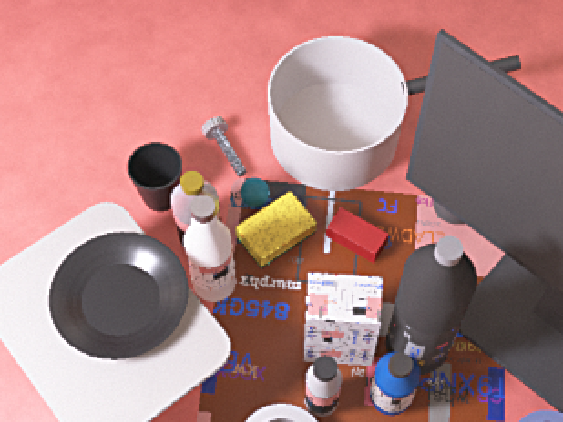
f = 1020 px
1. What distance is there between the bottle at (210, 251) and the pot at (341, 111)? [meters]
0.39 meters
2. Tell me the distance from the camera to the pot at (341, 111). [meters]
The depth is 1.57 meters.
3. How long would a straight line from pixel (385, 131) to the bolt at (217, 133) be? [meters]
Just about 0.25 meters.
4. how far away is the bottle at (210, 251) from the camera in this shot
[meters]
Somewhere near 1.30 meters.
5. Nearer to camera: the bolt at (217, 133), or pixel (343, 331)?
Pixel (343, 331), I think.
